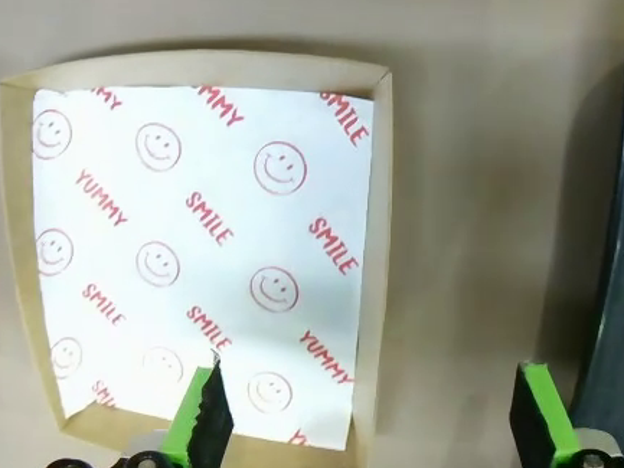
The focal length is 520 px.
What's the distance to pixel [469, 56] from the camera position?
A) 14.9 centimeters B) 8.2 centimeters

A) 14.9 centimeters

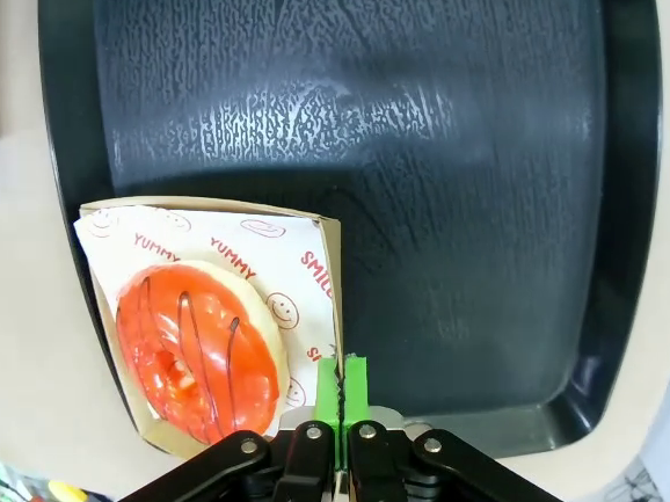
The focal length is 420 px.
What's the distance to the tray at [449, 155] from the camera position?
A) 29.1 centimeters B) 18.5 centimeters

B) 18.5 centimeters

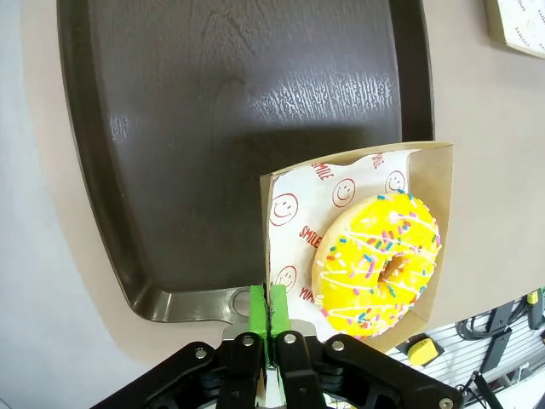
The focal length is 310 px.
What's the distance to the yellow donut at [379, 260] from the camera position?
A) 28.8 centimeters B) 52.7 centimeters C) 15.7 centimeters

C) 15.7 centimeters

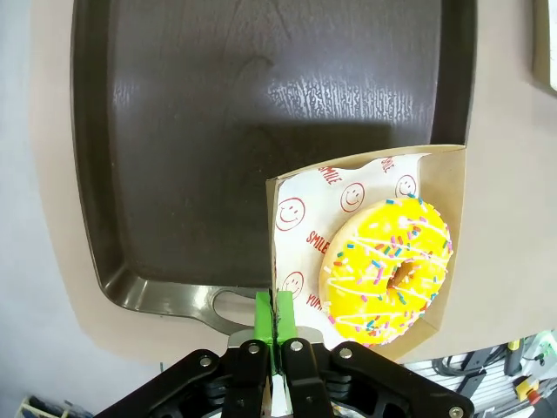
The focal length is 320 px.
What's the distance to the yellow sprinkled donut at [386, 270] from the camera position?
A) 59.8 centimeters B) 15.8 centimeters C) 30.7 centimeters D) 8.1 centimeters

B) 15.8 centimeters

